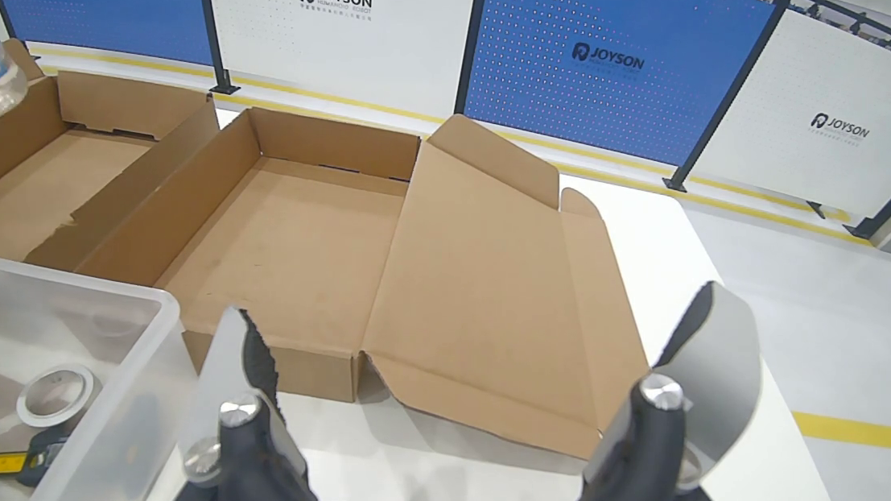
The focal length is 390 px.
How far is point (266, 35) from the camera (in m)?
2.191
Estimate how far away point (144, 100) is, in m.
0.456
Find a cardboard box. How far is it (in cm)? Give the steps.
Pixel: (442, 263)
Edge pixels: (135, 200), (630, 311)
Apparent size = sqrt((630 - 135)^2 + (311 - 200)^2) = 507 px
True size ≈ 48.6 cm
Distance = focal length * true size / apparent size = 390 * 48.6 / 507 = 37.4 cm
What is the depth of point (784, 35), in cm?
183.1
